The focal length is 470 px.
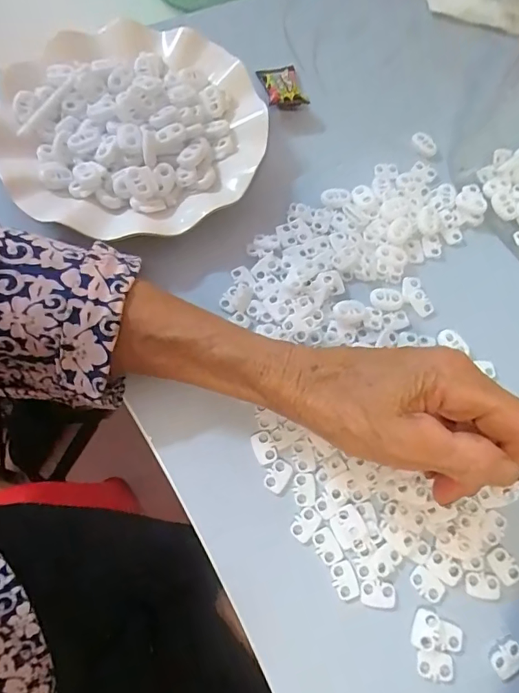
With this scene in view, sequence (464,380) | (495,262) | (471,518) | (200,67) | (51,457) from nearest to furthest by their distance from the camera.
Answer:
(464,380)
(471,518)
(495,262)
(200,67)
(51,457)

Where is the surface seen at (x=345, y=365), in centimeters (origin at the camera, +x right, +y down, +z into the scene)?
(4.1, 0.9, 22.4)

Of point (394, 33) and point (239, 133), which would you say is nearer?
point (239, 133)

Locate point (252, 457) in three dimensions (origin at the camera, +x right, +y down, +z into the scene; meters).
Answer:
(-0.004, 0.064, 0.271)

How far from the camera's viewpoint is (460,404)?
0.214m

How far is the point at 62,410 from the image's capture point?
3.179 feet

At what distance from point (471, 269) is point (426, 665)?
0.242 meters

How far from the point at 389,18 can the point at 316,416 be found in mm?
385

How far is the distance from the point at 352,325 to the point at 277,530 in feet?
0.434

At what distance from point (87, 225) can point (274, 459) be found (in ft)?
0.614

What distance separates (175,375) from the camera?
25.9 centimetres

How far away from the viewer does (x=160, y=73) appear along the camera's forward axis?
0.347 meters

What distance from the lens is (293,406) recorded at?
23.1cm

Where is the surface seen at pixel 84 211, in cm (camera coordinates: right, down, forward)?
(-11.5, -8.9, 30.8)

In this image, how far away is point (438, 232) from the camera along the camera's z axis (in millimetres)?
335

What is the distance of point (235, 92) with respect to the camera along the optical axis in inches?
13.55

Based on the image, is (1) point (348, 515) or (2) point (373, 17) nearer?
(1) point (348, 515)

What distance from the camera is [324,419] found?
0.728 feet

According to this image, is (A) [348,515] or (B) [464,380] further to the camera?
(A) [348,515]

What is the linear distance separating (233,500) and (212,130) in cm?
25.2

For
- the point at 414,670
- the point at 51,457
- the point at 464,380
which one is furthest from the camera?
the point at 51,457

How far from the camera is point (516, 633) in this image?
244mm

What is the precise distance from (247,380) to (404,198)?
0.194m
